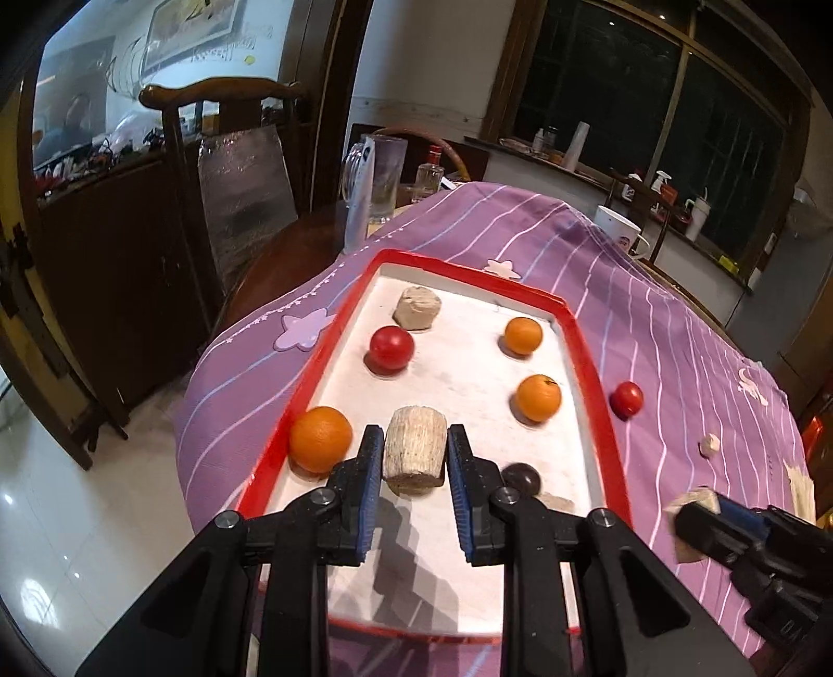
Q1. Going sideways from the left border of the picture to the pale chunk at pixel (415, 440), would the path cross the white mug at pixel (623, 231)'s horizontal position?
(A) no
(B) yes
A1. A

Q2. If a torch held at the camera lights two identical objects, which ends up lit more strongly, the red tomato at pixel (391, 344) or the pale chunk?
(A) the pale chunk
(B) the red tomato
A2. A

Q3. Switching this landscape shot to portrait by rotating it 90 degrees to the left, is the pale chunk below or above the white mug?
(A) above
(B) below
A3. B

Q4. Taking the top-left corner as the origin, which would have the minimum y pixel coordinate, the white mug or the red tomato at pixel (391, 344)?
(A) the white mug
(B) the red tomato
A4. A

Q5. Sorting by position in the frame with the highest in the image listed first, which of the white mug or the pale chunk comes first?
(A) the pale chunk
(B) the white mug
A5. B

